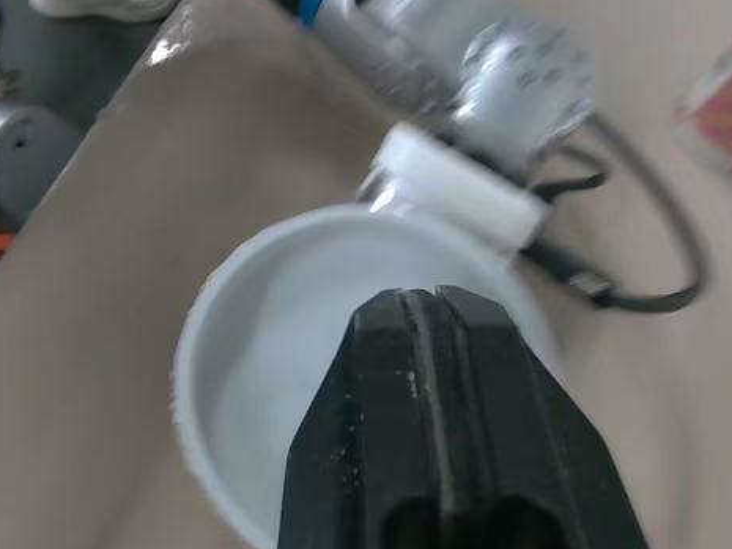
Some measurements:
point-to-point distance point [466, 373]–point [258, 178] (cm)	23
point [466, 373] z-depth (cm)	7
3D distance between point [290, 183] and point [156, 106] (cm)	7
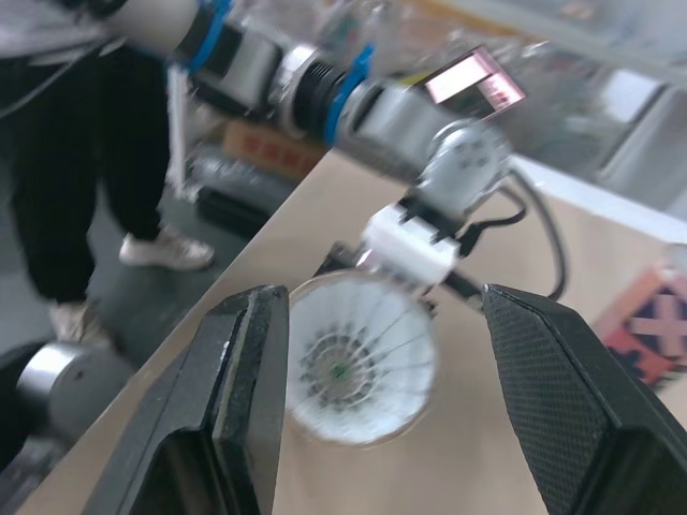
point-to-point distance point [55, 380]–point [559, 73] (cm)	111
point [559, 73] z-depth (cm)	97
3D distance between point [403, 376] and point [368, 284] (cm)	5
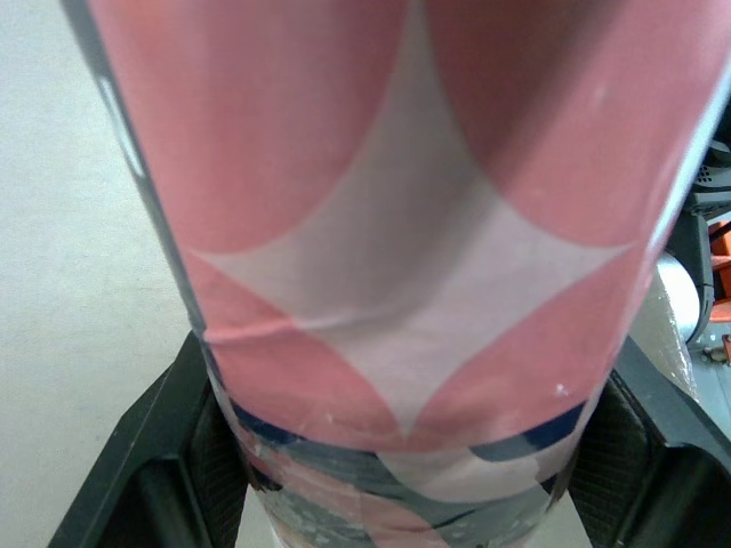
point-to-point distance point [107, 292]–point [454, 526] (cm)	9
point [454, 526] z-depth (cm)	6
3D distance between point [705, 306] and point [38, 218] (cm)	38
